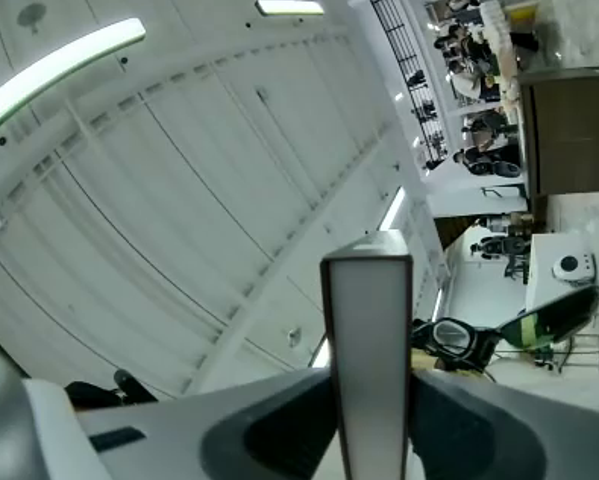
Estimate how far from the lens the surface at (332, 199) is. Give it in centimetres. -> 236.8
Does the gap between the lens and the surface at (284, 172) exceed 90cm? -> yes
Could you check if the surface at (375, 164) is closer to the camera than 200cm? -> no
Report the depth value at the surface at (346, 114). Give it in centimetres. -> 277.3
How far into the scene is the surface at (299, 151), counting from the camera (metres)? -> 2.320
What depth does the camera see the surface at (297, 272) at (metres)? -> 2.274
